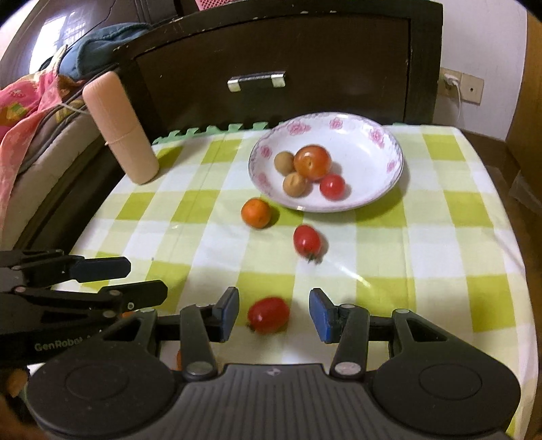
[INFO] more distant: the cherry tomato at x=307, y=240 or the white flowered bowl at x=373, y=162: the white flowered bowl
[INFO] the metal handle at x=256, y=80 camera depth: 32.6 cm
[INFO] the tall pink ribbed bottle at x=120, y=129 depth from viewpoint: 28.4 cm
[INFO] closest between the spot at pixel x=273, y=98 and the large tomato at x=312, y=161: the large tomato at x=312, y=161
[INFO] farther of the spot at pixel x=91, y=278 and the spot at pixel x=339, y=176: the spot at pixel x=339, y=176
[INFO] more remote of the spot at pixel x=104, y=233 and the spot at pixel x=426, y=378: the spot at pixel x=104, y=233
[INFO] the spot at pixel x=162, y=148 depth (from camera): 42.6 cm
